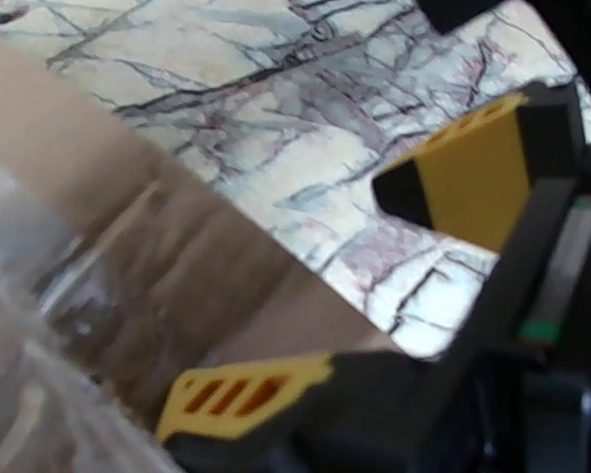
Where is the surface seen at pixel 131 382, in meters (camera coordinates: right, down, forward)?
(-0.040, 0.035, 0.135)

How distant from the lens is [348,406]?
0.08 metres

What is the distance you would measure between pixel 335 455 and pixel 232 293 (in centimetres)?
8.4

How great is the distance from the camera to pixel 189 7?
0.34 meters

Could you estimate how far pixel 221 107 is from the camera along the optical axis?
1.092 feet

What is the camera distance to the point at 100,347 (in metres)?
0.14

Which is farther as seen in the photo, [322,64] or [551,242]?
[322,64]

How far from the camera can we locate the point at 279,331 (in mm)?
154

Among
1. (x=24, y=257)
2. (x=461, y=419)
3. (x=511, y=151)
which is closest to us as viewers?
(x=461, y=419)

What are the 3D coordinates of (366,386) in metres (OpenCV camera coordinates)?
(0.010, 0.021, 0.079)

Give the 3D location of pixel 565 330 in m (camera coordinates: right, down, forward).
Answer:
(0.038, 0.012, 0.074)

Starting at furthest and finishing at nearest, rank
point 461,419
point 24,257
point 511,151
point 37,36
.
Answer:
1. point 37,36
2. point 511,151
3. point 24,257
4. point 461,419

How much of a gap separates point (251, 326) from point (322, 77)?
0.23 metres

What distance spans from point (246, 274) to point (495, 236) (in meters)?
0.08

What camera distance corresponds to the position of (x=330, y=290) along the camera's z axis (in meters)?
0.16

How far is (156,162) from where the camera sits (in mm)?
158

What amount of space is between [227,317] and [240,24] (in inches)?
9.92

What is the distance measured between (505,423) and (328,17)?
33.2cm

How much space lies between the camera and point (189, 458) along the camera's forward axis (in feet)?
0.31

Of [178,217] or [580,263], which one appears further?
[178,217]

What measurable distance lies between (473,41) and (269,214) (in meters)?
0.20

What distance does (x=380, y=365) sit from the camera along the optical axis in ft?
0.27
